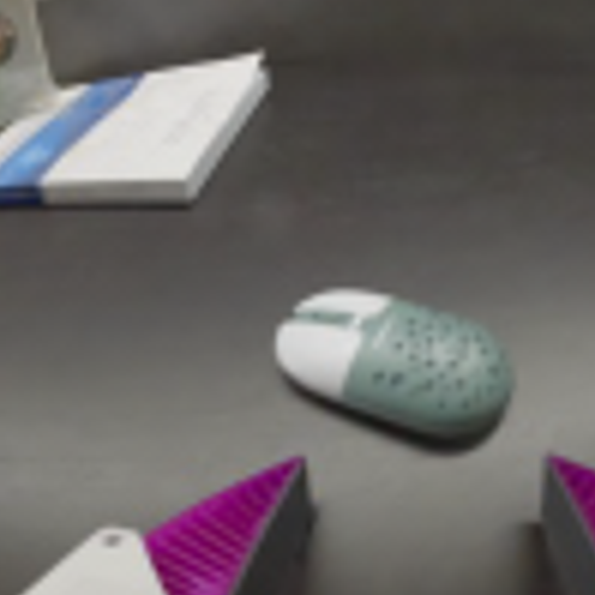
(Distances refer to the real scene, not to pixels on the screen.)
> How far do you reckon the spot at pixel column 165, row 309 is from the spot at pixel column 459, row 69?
About 456 mm.
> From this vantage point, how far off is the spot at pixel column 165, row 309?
About 297 mm.
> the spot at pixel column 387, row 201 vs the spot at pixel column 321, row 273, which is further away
The spot at pixel column 387, row 201.
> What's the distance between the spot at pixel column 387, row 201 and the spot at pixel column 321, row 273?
About 87 mm.
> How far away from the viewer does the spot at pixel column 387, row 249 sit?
About 317 mm.
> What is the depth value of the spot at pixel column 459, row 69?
About 553 mm.
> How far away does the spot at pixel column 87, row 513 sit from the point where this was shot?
About 204 mm.
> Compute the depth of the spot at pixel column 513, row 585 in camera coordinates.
About 159 mm.
